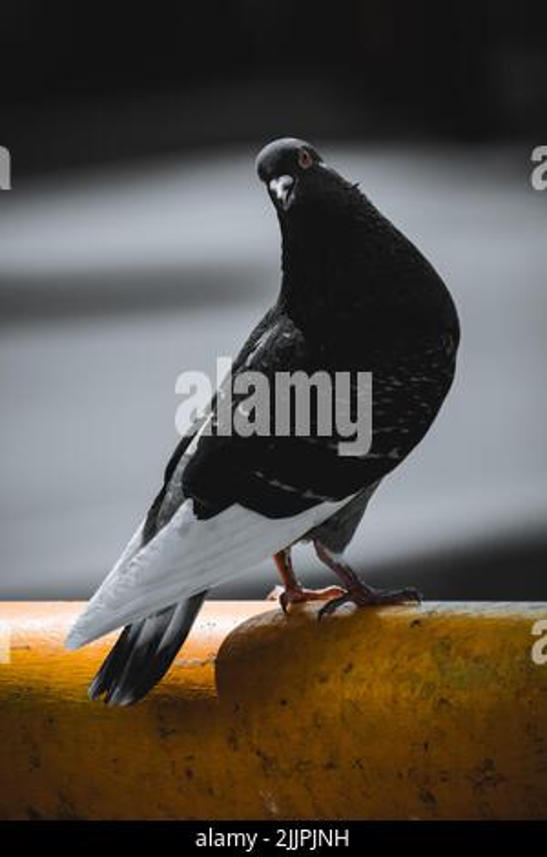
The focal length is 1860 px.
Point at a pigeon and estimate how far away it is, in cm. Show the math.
Pixel: (285, 473)
Opposite edges: (132, 702), (394, 227)
Apparent size = √((394 - 132)² + (702 - 227)²) = 542 px
Actual size ≈ 27.0 cm
Depth = focal length × actual size / apparent size = 1860 × 27.0 / 542 = 92.7 cm
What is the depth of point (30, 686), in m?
0.92
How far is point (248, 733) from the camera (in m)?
0.88
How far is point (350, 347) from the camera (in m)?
0.92
